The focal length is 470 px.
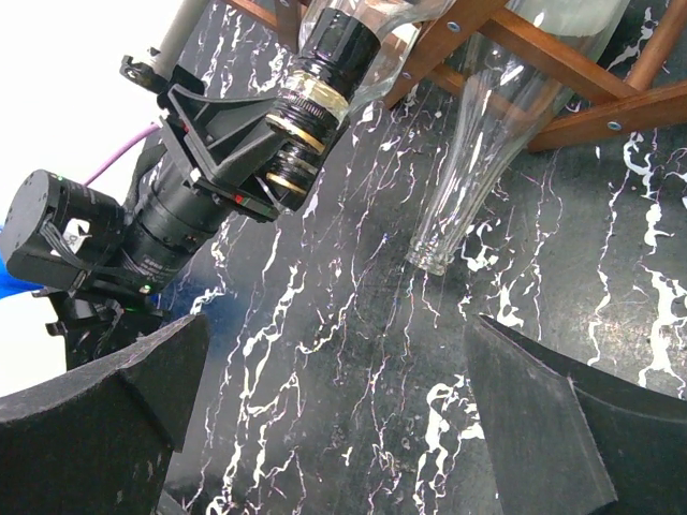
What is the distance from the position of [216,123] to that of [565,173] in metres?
0.26

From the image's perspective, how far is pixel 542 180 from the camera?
0.36 metres

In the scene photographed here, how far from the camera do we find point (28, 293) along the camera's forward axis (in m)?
0.34

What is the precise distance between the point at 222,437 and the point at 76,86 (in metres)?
0.56

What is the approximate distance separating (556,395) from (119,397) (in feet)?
0.27

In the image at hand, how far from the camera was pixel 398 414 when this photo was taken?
37.7 cm

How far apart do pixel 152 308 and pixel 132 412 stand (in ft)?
0.96

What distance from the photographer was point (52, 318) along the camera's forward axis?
32.5 centimetres

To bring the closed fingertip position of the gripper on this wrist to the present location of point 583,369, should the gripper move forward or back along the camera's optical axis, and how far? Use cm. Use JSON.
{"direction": "back", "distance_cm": 5.4}

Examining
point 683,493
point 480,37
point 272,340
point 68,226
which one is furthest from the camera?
point 272,340

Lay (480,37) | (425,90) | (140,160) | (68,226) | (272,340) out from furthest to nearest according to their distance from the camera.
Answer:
(140,160)
(272,340)
(425,90)
(68,226)
(480,37)

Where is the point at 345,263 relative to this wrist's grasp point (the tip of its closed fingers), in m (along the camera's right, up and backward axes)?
(0.004, 0.015, -0.298)

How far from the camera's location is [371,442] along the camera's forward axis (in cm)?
38.5

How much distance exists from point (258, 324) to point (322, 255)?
104 mm

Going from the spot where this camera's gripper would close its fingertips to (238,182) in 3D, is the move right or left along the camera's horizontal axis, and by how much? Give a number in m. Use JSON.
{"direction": "left", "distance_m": 0.064}

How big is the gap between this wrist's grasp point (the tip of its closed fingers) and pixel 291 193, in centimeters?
18.2

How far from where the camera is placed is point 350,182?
468mm

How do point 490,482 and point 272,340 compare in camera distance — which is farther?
point 272,340

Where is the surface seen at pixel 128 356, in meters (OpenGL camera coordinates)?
(-0.049, -0.022, -0.104)

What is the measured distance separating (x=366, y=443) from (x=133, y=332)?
20.8 centimetres

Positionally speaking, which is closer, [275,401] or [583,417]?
[583,417]

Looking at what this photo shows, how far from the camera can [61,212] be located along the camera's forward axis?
0.998 ft

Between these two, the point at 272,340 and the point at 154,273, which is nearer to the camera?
the point at 154,273

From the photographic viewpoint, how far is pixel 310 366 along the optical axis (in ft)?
1.44

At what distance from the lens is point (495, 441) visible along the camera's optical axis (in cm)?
12.0

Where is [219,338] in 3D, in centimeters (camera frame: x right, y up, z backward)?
(-13.9, -9.1, -52.0)

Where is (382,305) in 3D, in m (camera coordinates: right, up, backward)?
(0.034, -0.042, -0.411)
